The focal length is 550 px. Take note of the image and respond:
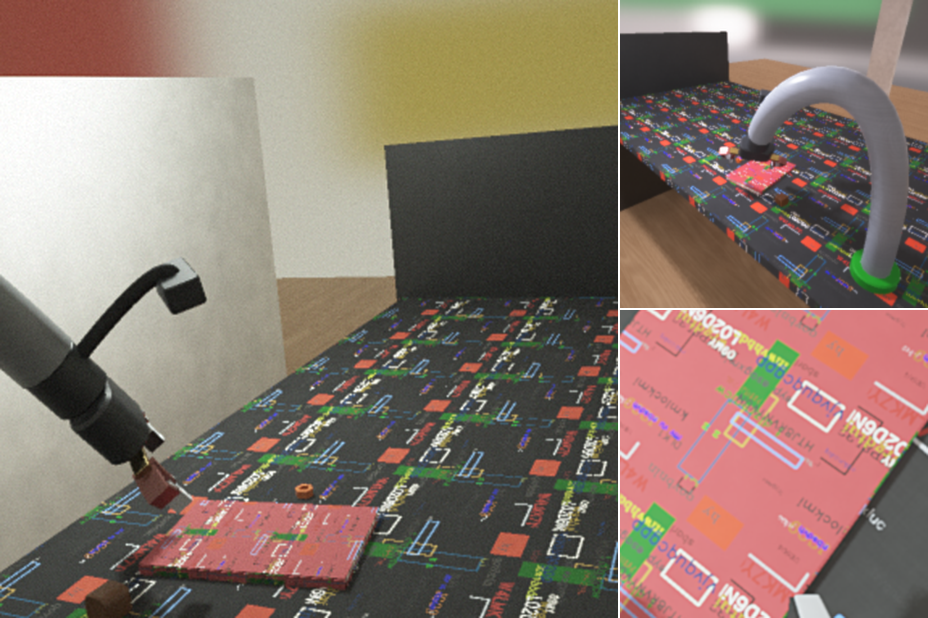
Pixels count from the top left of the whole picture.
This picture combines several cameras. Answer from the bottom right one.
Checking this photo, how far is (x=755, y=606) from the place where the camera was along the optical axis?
222 mm

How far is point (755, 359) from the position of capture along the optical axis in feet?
0.77

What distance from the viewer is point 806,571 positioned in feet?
0.73

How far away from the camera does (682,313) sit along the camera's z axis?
236 millimetres
